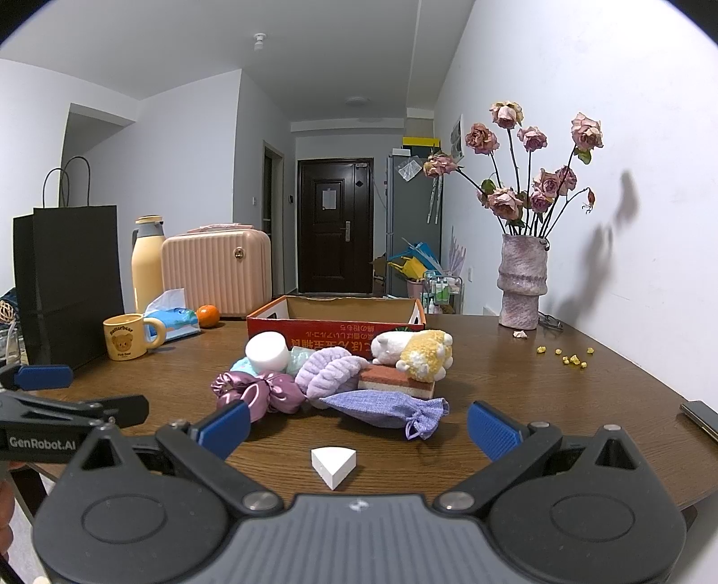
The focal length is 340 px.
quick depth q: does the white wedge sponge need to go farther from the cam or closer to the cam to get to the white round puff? Farther.
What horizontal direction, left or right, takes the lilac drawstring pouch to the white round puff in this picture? Left.
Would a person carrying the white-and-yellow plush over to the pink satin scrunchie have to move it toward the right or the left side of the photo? Left.
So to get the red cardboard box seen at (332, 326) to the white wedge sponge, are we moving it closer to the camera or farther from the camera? Closer.
